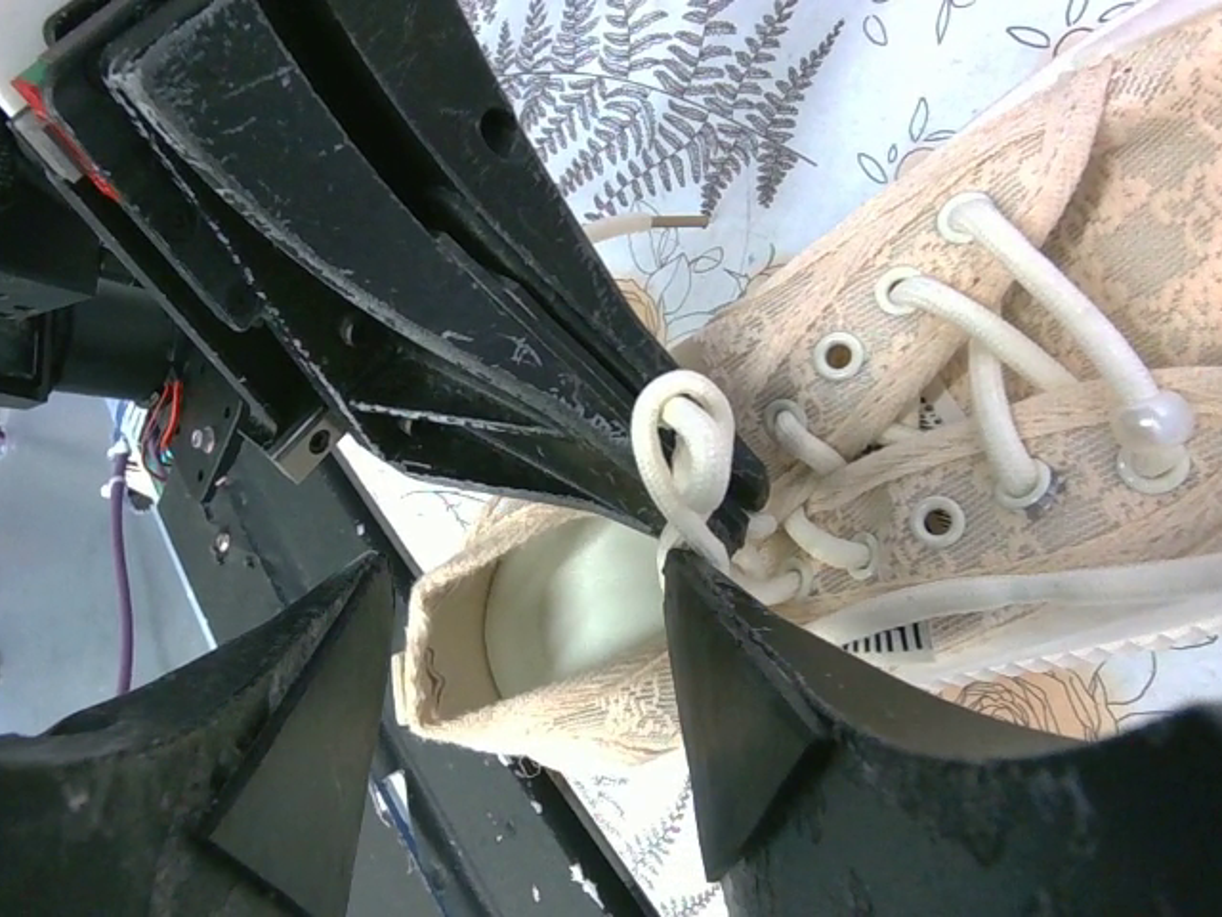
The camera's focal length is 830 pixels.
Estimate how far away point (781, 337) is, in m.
0.16
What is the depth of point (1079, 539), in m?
0.13
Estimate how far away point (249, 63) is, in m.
0.11
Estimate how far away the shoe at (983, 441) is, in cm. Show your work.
Actual size: about 9.6 cm
Edge pixels: (983, 117), (983, 671)
Apparent size = 671 - 117 = 554 px
Distance from the camera = focal length * actual size / apparent size = 830 * 9.6 / 554 = 14.4 cm
